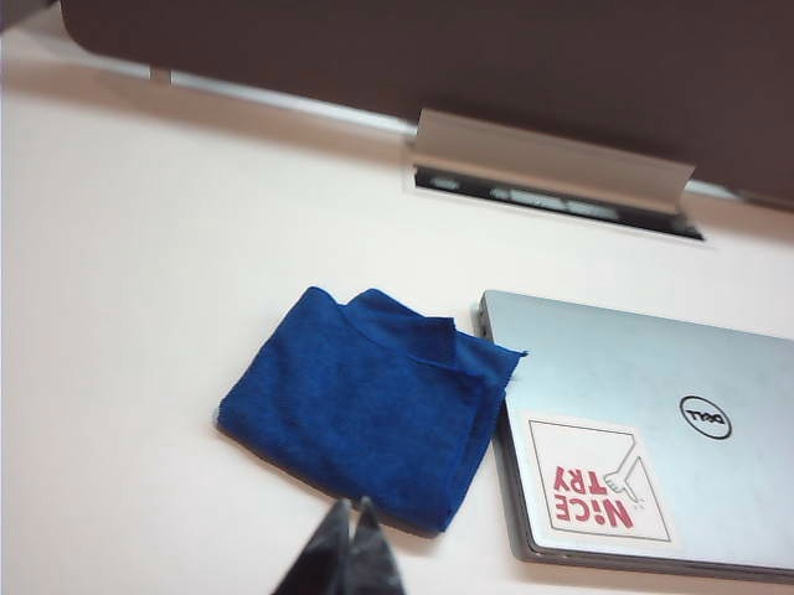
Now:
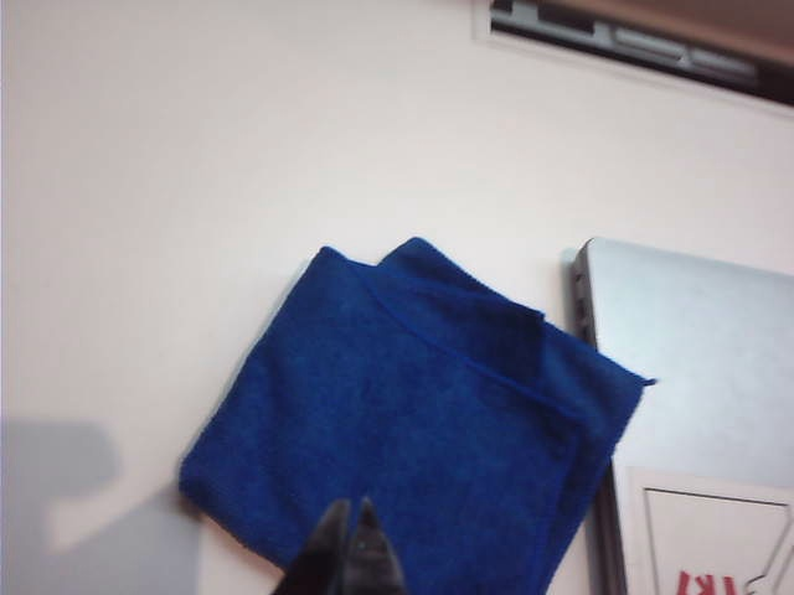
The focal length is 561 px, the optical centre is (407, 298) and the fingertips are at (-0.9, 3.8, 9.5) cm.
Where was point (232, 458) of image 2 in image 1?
[253, 397]
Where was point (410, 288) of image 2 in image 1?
[367, 316]
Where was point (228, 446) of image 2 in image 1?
[251, 390]
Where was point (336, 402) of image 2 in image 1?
[320, 372]
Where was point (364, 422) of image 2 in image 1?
[339, 385]
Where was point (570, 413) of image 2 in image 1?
[474, 374]
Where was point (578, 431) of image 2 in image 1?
[481, 385]
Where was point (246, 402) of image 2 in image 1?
[261, 368]
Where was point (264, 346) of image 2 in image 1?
[273, 339]
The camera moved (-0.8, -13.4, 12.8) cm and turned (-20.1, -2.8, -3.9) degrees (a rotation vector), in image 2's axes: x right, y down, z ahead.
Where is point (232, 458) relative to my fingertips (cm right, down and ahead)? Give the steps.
Match in image 1: (253, 397)
Lens distortion: small
Corrected for the turn = (253, 397) rotated by (20.1, 2.8, 3.9) degrees = (282, 188)
Parallax in y = 188 − 458 = -270 px
Pixels from centre = 188 − 298 = -110 px
Depth = (focal length × move down − pixels from centre × move ahead) ÷ parallax = (561 × (-13.4) − (-110) × 12.8) ÷ (-270) = (-7517.4 − (-1408)) ÷ (-270) = -6109.4 ÷ (-270) = 22.6 cm
Right of the camera = (x − centre x) × depth ÷ focal length = (232 − 407) × 22.6 ÷ 561 = -7.0 cm
Down from the camera = (y − centre y) × depth ÷ focal length = (458 − 298) × 22.6 ÷ 561 = 6.4 cm
From the fingertips = (right, down, depth) − fingertips = (-7.0, 6.4, 22.6) − (-0.9, 3.8, 9.5) = (-6.1, 2.6, 13.1) cm
Between the fingers? no
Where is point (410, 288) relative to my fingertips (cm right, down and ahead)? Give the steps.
Match in image 1: (367, 316)
Lens distortion: small
Corrected for the turn = (367, 316) rotated by (20.1, 2.8, 3.9) degrees = (399, 111)
Parallax in y = 111 − 288 = -177 px
Pixels from centre = 111 − 298 = -187 px
Depth = (focal length × move down − pixels from centre × move ahead) ÷ parallax = (561 × (-13.4) − (-187) × 12.8) ÷ (-177) = (-7517.4 − (-2393.6)) ÷ (-177) = -5123.8 ÷ (-177) = 28.9 cm
Right of the camera = (x − centre x) × depth ÷ focal length = (410 − 407) × 28.9 ÷ 561 = 0.2 cm
Down from the camera = (y − centre y) × depth ÷ focal length = (288 − 298) × 28.9 ÷ 561 = -0.5 cm
From the fingertips = (right, down, depth) − fingertips = (0.2, -0.5, 28.9) − (-0.9, 3.8, 9.5) = (1.1, -4.3, 19.4) cm
Between the fingers? no
